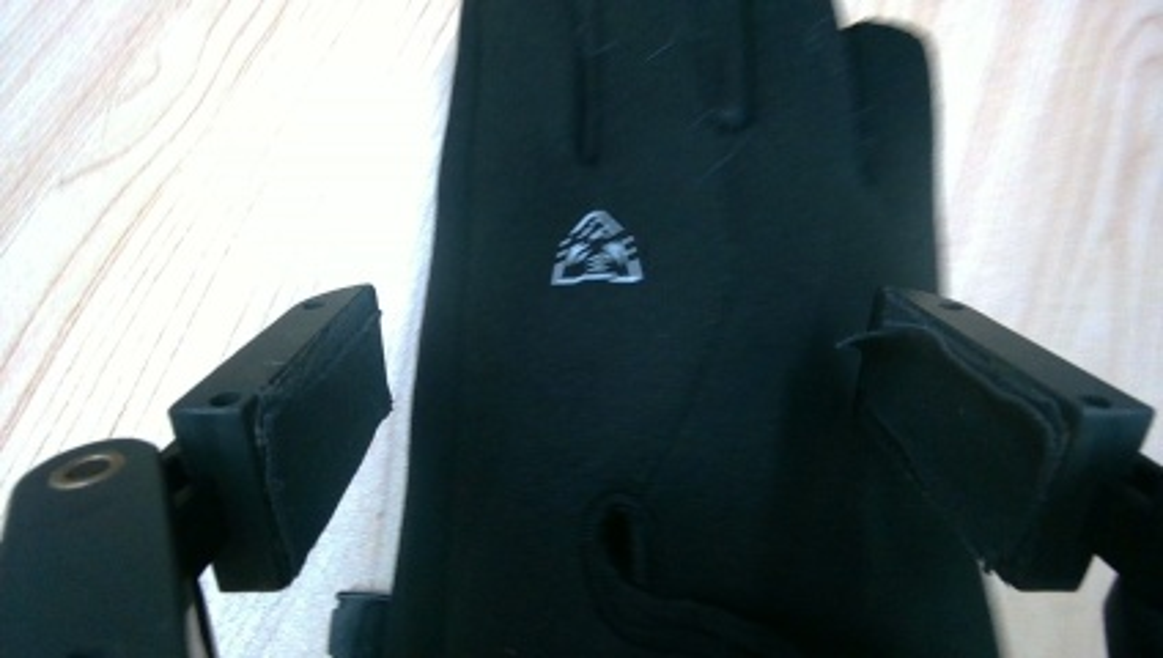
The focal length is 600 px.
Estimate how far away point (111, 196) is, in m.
0.141
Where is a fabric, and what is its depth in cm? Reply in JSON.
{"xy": [659, 511], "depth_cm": 9.7}
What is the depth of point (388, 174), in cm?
14.3
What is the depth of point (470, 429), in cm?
10.4
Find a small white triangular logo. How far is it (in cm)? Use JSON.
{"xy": [596, 250], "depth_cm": 11.4}
